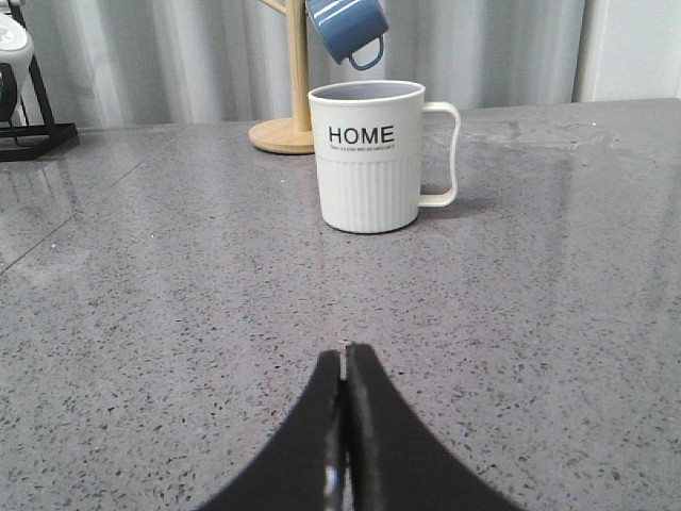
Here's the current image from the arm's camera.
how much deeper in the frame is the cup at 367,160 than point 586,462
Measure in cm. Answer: I'd say 16 centimetres.
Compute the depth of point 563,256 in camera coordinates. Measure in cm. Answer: Estimated at 34 centimetres.
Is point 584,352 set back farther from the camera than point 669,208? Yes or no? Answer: no
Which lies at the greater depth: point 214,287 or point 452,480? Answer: It would be point 214,287.
